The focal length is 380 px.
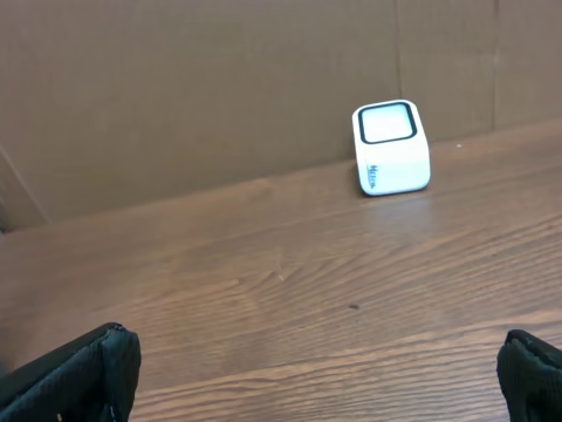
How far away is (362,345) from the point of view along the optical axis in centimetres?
29.8

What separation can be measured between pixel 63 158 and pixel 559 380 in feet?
2.466

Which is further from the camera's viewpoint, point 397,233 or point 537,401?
point 397,233

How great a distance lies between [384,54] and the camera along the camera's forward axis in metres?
0.552

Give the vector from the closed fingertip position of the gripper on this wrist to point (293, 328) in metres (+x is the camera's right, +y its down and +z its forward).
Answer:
(0.004, 0.069, 0.237)

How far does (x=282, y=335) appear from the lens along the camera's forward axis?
329mm

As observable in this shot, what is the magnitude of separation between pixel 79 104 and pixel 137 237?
0.245m

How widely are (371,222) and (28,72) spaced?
565mm

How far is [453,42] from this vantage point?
1.761 ft

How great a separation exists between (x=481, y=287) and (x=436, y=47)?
1.270ft

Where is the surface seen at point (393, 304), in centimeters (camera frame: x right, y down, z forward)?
(9.9, 8.2, 32.5)

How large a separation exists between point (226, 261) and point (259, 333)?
0.427 ft

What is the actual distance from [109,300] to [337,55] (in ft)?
1.462

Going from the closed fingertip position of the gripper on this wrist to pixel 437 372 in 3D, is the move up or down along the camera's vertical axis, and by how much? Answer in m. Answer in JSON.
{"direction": "down", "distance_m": 0.081}

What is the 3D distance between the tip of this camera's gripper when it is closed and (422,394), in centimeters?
20.0

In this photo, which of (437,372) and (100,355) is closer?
(100,355)

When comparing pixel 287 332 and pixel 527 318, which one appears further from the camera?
pixel 287 332

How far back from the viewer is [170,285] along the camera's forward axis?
17.17 inches

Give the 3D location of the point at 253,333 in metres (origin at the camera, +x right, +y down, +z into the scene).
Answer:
(-0.024, 0.109, 0.340)

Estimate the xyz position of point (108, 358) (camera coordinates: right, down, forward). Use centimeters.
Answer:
(-3.9, 3.3, 8.9)

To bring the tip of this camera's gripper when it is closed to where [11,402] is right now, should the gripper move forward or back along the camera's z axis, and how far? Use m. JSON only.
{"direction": "back", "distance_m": 0.031}

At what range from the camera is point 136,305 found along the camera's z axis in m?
0.419

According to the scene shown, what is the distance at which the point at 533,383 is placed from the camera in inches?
3.01

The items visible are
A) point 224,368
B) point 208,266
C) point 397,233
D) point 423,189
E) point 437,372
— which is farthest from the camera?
point 423,189

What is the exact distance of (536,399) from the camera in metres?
0.076

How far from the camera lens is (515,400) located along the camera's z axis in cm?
8.4

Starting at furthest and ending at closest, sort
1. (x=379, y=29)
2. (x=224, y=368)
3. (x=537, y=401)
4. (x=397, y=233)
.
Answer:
(x=379, y=29) > (x=397, y=233) > (x=224, y=368) > (x=537, y=401)
